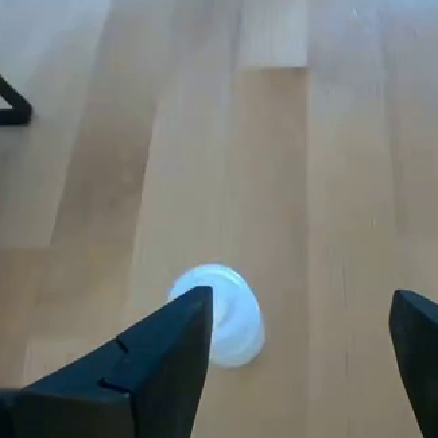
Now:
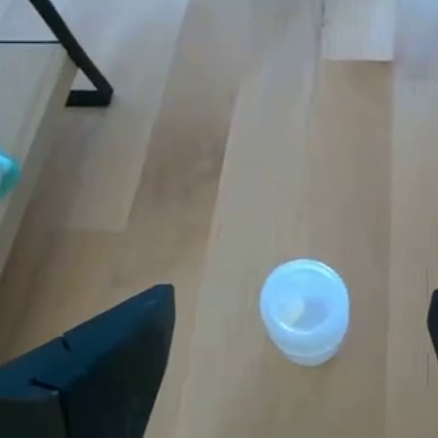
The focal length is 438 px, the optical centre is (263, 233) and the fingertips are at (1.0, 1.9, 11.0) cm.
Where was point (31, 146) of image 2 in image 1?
out of view
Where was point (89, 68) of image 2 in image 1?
[2, 86]
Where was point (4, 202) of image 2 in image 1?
out of view
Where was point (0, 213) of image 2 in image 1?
out of view
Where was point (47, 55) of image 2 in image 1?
out of view
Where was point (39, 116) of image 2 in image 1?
out of view
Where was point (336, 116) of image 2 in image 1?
[254, 123]
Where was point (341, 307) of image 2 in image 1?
[252, 309]
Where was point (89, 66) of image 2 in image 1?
[2, 85]
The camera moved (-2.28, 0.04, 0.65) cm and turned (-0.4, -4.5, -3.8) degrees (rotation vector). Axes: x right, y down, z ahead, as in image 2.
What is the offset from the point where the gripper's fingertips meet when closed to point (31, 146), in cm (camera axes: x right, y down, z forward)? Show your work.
Match in image 1: out of view, so can't triangulate
Depth: about 21.3 cm
Right of the camera = (x - centre x) * depth / focal length = (31 - 263) * 21.3 / 438 = -11.3 cm
Down from the camera = (y - centre y) * depth / focal length = (146 - 233) * 21.3 / 438 = -4.2 cm
From the fingertips = (right, down, depth) - fingertips = (-11.3, -4.2, 21.3) - (1.0, 1.9, 11.0) = (-12.3, -6.1, 10.3) cm
Between the fingers? no
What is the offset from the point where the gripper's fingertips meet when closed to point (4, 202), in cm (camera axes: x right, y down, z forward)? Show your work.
Match in image 1: out of view, so can't triangulate
Depth: about 20.1 cm
Right of the camera = (x - centre x) * depth / focal length = (4 - 263) * 20.1 / 438 = -11.9 cm
Down from the camera = (y - centre y) * depth / focal length = (202 - 233) * 20.1 / 438 = -1.4 cm
From the fingertips = (right, down, depth) - fingertips = (-11.9, -1.4, 20.1) - (1.0, 1.9, 11.0) = (-12.9, -3.3, 9.1) cm
Between the fingers? no
